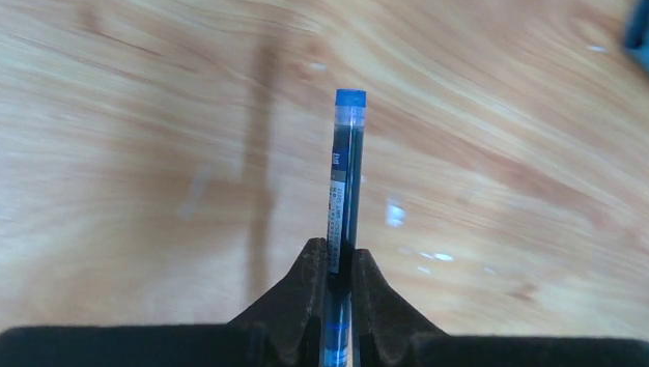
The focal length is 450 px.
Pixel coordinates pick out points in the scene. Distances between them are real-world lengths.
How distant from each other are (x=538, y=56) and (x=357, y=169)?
154 millimetres

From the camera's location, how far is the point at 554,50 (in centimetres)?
23.9

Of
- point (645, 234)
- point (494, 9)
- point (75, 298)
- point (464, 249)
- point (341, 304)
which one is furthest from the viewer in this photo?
point (645, 234)

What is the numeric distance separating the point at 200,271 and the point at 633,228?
0.30 meters

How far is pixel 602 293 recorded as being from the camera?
305 millimetres

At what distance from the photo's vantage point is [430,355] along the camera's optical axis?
0.109 ft

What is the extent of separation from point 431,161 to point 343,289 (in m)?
0.11

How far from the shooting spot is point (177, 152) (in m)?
0.17

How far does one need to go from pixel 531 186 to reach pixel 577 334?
0.425 feet

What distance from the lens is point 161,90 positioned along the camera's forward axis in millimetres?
160

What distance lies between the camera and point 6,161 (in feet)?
0.48

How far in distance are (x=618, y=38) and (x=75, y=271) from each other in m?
0.30

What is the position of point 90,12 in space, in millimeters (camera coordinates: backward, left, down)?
(-147, 75, -54)

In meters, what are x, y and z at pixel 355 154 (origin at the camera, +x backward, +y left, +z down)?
(-0.137, -0.009, -0.009)

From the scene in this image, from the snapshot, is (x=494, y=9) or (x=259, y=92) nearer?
(x=259, y=92)

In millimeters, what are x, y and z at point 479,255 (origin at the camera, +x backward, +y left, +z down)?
(-244, -86, 40)

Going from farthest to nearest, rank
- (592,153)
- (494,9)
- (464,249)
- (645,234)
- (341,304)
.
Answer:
(645,234), (592,153), (464,249), (494,9), (341,304)

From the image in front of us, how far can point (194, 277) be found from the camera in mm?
177

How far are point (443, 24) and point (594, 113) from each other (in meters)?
0.13

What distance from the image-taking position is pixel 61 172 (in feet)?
0.50

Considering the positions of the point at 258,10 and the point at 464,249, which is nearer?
the point at 258,10

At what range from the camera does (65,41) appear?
146 mm

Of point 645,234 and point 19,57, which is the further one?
point 645,234
